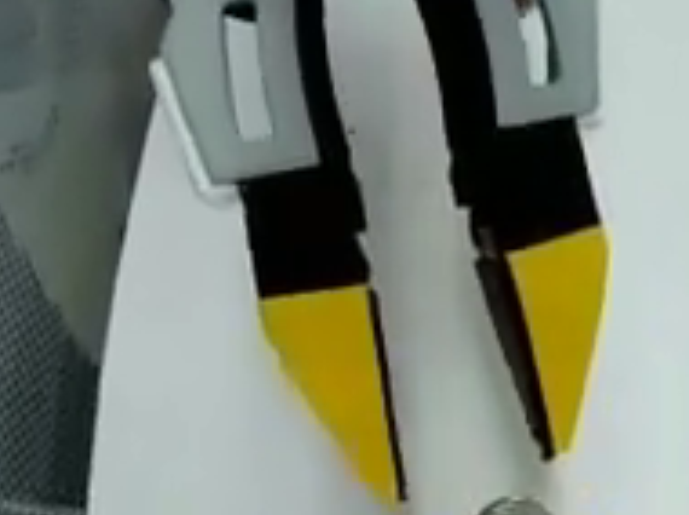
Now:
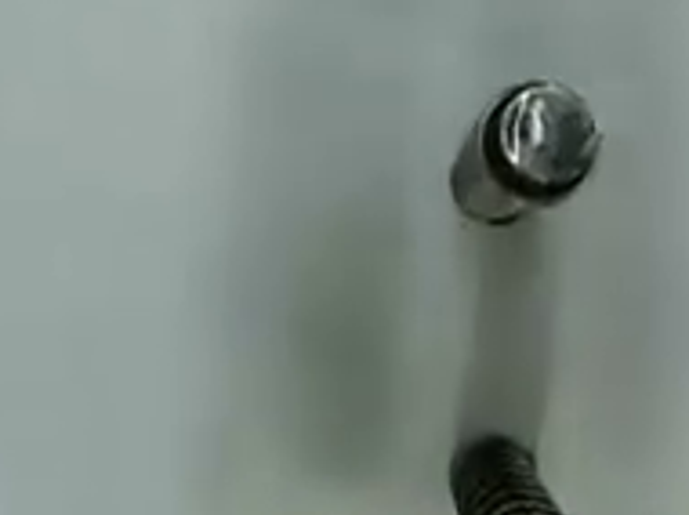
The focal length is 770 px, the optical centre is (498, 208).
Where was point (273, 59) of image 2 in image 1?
out of view
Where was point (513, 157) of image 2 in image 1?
out of view
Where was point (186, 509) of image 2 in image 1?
out of view
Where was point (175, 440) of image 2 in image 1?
out of view
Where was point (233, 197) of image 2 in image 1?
out of view
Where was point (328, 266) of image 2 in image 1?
out of view
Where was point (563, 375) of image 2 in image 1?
out of view
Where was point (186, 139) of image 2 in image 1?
out of view
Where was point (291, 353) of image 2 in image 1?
out of view
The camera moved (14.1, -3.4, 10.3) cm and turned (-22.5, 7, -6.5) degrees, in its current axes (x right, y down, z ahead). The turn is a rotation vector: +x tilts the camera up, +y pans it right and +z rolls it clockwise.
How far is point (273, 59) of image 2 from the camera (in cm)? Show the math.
Same point in image 1: out of view, so can't triangulate
Depth ~ 14.5 cm
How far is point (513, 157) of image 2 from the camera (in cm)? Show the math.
Same point in image 1: out of view, so can't triangulate
Depth ~ 9.1 cm
